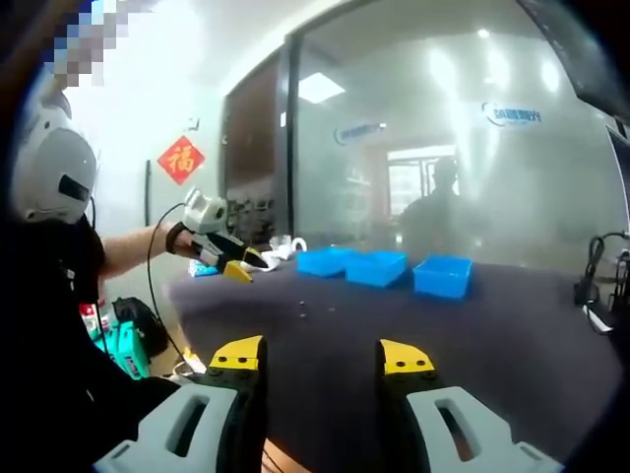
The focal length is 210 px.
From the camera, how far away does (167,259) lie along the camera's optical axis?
1375mm

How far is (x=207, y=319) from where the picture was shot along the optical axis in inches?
12.04

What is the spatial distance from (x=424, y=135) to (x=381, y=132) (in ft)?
0.580

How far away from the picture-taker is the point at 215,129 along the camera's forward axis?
153.2 centimetres

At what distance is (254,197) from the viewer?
146.4cm

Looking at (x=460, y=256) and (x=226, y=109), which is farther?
(x=226, y=109)

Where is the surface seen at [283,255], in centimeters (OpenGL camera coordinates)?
(-16.8, -5.1, -79.9)

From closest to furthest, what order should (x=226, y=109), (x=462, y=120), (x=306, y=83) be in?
(x=462, y=120) < (x=306, y=83) < (x=226, y=109)

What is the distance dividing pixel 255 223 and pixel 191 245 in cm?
125.1

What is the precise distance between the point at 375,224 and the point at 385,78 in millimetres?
629

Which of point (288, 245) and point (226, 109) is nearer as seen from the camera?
point (288, 245)

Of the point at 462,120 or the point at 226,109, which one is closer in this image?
the point at 462,120

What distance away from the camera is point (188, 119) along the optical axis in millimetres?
1329

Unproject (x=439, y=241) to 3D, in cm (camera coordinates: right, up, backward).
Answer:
(39.5, 0.2, -65.2)

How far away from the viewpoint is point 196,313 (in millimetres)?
323

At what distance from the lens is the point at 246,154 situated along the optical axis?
57.39 inches

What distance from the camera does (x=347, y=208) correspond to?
2.900ft

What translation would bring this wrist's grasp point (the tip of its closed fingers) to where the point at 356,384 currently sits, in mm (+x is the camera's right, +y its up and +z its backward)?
(19, -86, -44)

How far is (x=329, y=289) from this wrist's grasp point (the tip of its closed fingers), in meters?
0.336

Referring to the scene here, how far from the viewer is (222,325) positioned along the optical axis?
0.292 metres

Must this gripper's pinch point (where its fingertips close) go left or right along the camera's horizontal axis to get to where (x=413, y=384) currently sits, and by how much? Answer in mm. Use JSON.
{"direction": "right", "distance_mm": 23}

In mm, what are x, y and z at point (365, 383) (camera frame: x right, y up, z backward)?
(40, -141, -171)

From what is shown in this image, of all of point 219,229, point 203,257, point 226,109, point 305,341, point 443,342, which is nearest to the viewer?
point 443,342

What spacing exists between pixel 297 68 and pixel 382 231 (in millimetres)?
1104

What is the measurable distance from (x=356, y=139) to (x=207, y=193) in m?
1.411

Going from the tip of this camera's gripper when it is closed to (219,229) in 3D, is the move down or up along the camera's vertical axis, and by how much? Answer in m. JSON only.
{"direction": "up", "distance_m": 0.081}

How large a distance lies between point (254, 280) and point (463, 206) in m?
0.688
